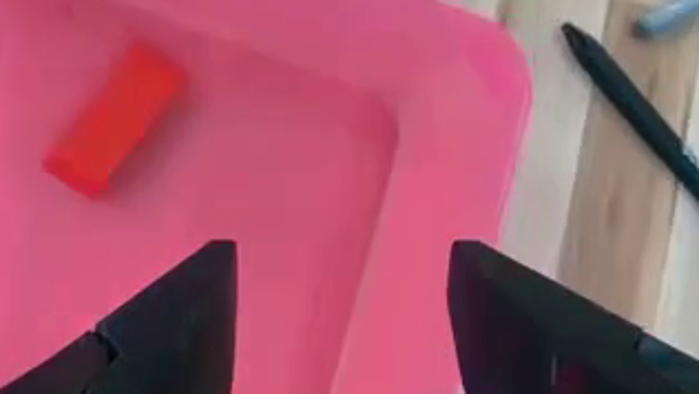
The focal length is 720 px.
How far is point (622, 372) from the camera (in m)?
0.067
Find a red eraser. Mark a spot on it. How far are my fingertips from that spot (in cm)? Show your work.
Where the fingertips would meet: at (356, 278), depth ≈ 11.0 cm
Red eraser: at (116, 118), depth ≈ 22.6 cm
Ahead = object depth − fingertip depth = 22.6 − 11.0 = 11.6 cm
Right of the fingertips ≈ -6.5 cm
Down from the fingertips ≈ -3.0 cm
Total distance = √(ahead² + right² + down²) = √(11.6² + (-6.5)² + (-3.0)²) = 13.6 cm
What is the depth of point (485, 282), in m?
0.091
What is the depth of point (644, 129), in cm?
26.9
